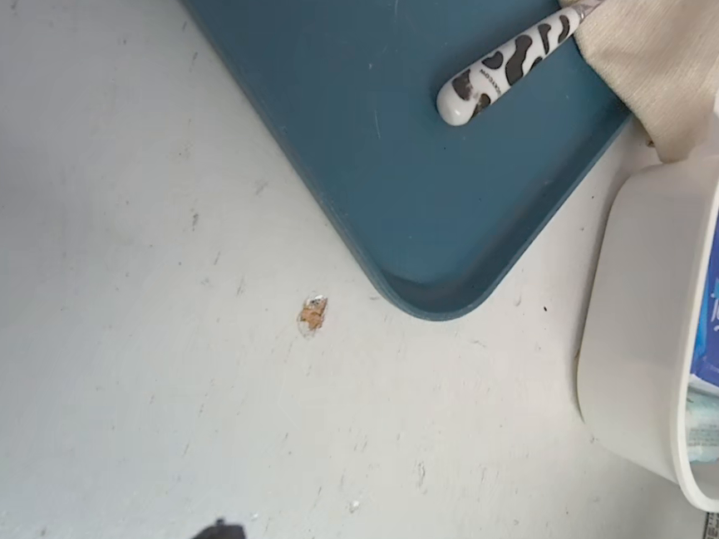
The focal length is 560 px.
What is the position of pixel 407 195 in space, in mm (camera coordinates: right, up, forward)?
(20, 26, 208)

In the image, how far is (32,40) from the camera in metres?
0.150

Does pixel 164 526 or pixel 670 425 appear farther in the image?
pixel 670 425

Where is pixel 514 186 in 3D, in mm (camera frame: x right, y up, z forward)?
(70, 34, 236)

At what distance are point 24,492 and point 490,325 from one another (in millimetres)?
164

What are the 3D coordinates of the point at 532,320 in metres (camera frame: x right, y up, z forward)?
(0.084, -0.023, 0.259)

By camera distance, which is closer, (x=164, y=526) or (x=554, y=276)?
(x=164, y=526)

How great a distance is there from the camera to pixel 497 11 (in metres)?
0.221

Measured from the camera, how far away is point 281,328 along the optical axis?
193 mm

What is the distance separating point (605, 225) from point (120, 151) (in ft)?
0.727

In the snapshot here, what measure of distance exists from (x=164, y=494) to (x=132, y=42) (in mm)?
118

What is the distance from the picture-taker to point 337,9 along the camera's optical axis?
186mm

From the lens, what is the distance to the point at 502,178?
0.232 m

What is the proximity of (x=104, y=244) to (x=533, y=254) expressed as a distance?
0.572ft

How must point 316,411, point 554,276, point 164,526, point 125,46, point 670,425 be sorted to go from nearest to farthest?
1. point 125,46
2. point 164,526
3. point 316,411
4. point 670,425
5. point 554,276

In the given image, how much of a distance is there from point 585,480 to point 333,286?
0.615 ft

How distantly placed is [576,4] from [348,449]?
0.201 metres

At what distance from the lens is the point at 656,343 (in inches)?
8.89

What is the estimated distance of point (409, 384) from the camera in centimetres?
22.3

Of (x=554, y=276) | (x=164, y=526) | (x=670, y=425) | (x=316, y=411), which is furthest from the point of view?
(x=554, y=276)

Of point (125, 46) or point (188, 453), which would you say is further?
point (188, 453)

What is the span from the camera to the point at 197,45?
0.169 meters

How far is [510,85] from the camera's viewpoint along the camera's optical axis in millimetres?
215
